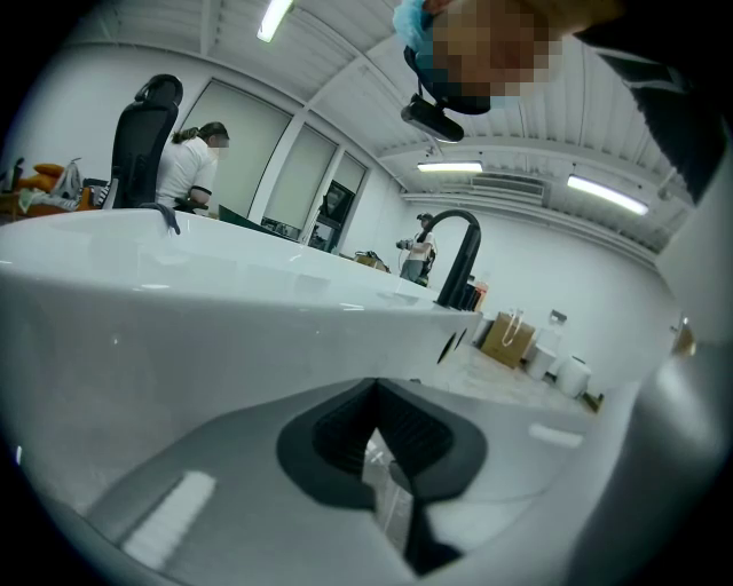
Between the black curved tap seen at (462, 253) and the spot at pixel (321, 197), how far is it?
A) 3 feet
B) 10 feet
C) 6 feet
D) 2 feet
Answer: B
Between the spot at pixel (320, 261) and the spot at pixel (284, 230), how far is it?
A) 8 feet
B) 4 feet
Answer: A
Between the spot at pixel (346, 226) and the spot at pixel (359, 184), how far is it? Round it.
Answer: 3 feet
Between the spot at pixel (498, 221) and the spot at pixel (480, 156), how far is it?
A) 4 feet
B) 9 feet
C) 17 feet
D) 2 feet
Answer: A
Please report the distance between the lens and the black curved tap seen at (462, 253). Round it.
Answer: 1 foot
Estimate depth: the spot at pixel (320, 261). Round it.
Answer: 3 feet
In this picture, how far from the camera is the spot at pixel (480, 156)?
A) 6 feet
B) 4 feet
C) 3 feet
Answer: A
